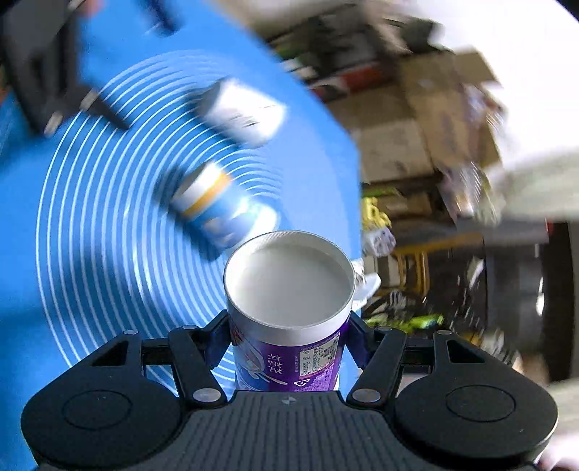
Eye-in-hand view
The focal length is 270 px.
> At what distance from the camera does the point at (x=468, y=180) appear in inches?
42.5 inches.
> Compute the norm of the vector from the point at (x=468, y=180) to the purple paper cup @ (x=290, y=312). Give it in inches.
I get 53.9 inches.
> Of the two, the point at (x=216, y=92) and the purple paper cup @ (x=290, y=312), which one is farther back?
That's the point at (x=216, y=92).
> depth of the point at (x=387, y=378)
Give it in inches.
2.5 inches, roughly.
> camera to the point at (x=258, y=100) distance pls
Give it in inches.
The depth is 9.4 inches.
